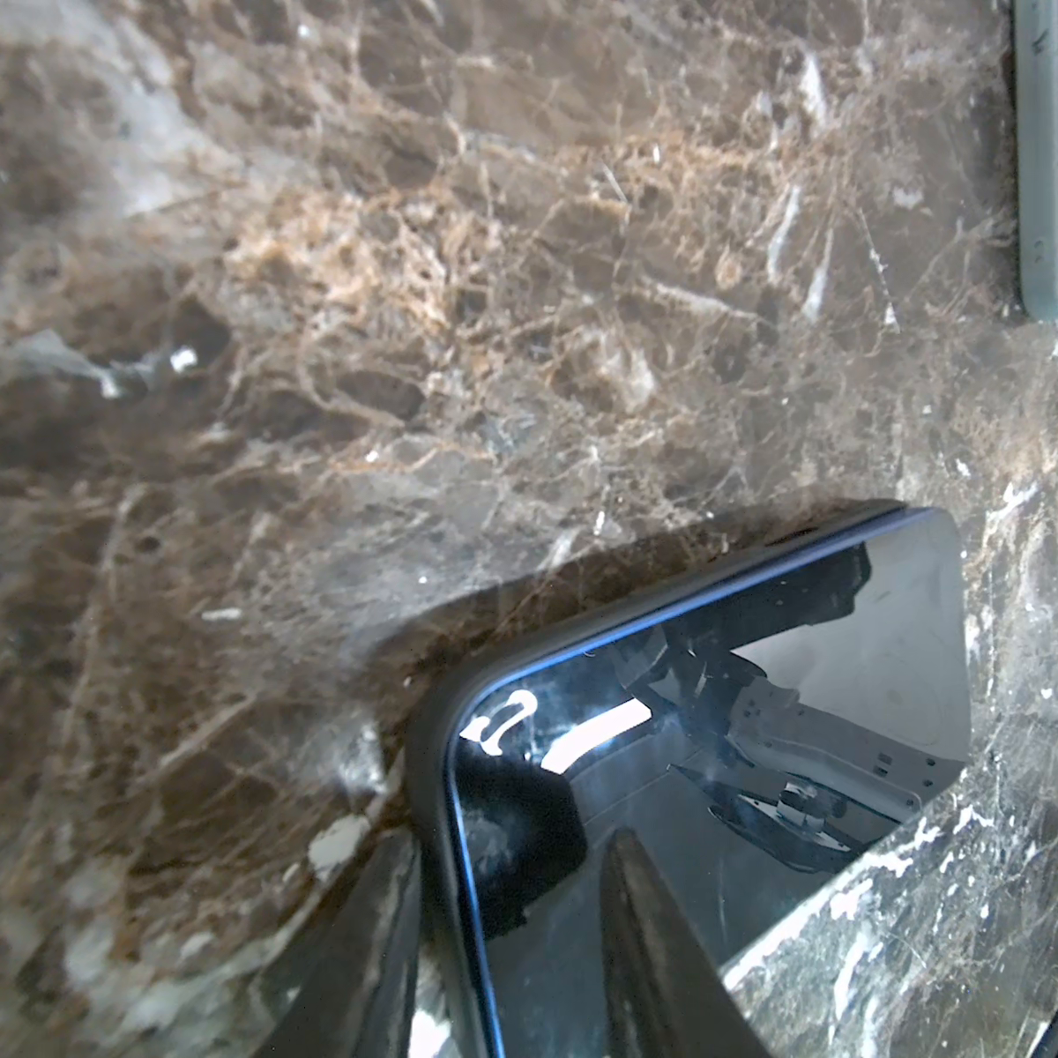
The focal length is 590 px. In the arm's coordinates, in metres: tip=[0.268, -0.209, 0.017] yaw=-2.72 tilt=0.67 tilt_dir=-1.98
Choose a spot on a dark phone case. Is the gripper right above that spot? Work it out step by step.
Dark phone case: pixel (437, 721)
Spot straight below the gripper: (495, 864)
Offset right in the picture ≈ -0.009 m
Offset up in the picture ≈ 0.023 m
Picture right, in the arm's axes = (cos(yaw), sin(yaw)) = (cos(-2.72), sin(-2.72)) = (-0.912, -0.409)
Picture up, in the arm's axes = (-sin(yaw), cos(yaw)) = (0.409, -0.912)
Move = offset right * picture right + offset up * picture up = -0.009 * (-0.912, -0.409) + 0.023 * (0.409, -0.912) = (0.018, -0.017) m
New position = tip + move = (0.268, -0.209) + (0.018, -0.017) = (0.286, -0.226) m
Distance to move = sqrt(0.018^2 + (-0.017)^2) = 0.025 m
Lined up (within 0.02 m)? 0.025 >= 0.02, so no
